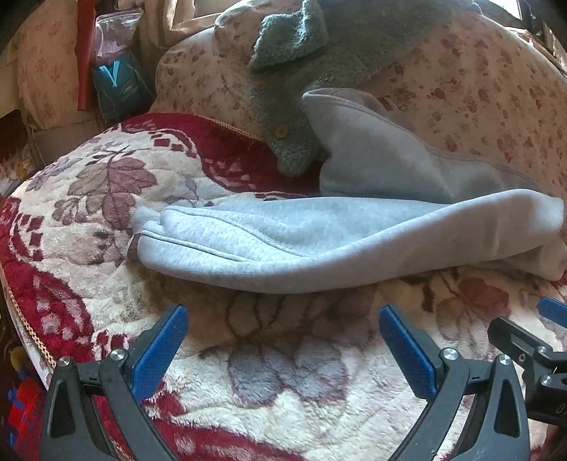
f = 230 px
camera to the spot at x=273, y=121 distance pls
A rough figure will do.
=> 40 cm
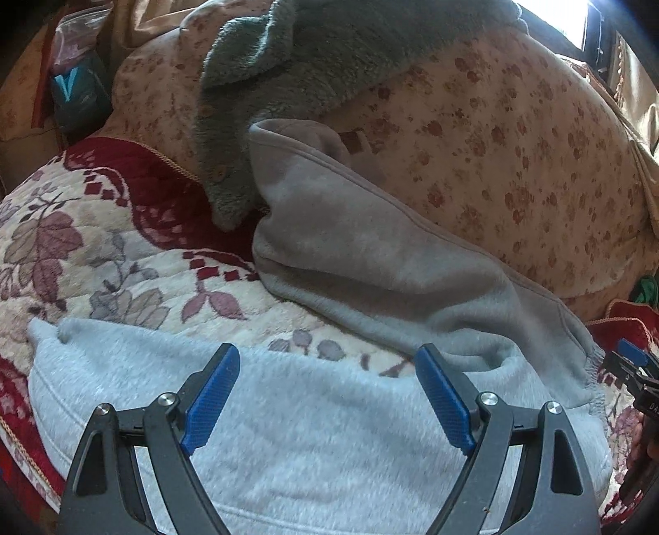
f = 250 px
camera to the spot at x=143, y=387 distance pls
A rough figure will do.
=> 15 cm
